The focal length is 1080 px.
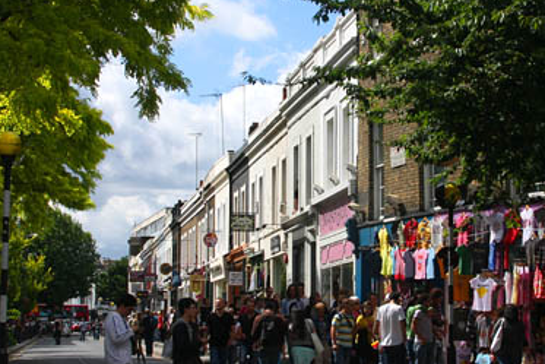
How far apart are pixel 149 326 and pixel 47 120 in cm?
2694

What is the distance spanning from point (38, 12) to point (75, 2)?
1.19 m

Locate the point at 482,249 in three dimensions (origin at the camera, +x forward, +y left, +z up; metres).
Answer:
(23.06, -4.53, -1.45)

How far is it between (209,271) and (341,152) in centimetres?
3034

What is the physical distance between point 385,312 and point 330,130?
54.4 feet

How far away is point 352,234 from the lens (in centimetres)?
3056

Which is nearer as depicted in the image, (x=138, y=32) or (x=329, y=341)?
(x=138, y=32)

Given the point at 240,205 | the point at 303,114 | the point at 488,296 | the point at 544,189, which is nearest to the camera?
the point at 544,189

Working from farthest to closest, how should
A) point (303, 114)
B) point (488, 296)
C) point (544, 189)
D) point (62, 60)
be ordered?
1. point (303, 114)
2. point (488, 296)
3. point (544, 189)
4. point (62, 60)

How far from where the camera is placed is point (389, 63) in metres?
16.0

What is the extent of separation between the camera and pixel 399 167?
28270mm

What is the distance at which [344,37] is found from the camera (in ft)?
109

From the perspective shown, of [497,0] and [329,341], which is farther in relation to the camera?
[329,341]

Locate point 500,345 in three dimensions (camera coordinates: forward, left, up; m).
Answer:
(18.65, -3.98, -2.86)

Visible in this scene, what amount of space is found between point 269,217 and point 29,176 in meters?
29.3

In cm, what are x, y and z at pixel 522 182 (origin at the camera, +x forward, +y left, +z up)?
(1582, -370, 0)

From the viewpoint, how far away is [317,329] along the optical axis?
940 inches

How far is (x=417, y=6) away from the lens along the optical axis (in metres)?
15.5

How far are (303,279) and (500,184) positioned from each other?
22.1 m

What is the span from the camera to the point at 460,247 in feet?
77.4

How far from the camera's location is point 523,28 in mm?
14099

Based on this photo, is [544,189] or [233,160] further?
[233,160]

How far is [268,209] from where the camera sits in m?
45.7
